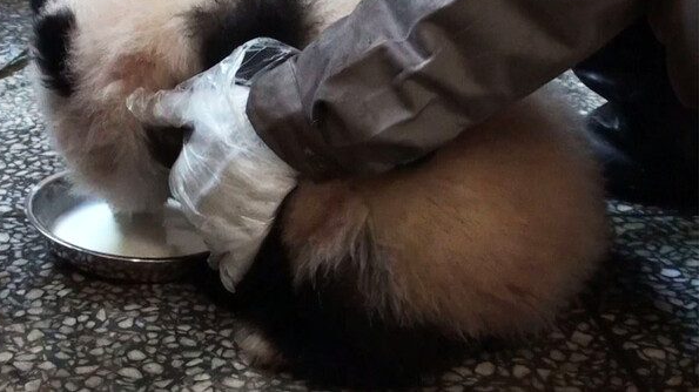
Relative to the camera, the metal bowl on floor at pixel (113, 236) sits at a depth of 5.0 ft.
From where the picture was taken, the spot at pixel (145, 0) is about 4.5 ft away.
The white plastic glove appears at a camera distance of 4.3 ft.
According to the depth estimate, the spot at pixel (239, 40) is 4.4 ft from the camera.
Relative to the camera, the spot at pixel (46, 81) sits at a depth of 4.6 ft.
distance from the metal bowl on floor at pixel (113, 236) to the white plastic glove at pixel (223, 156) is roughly 0.9 ft
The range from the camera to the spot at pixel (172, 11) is 4.4 ft.
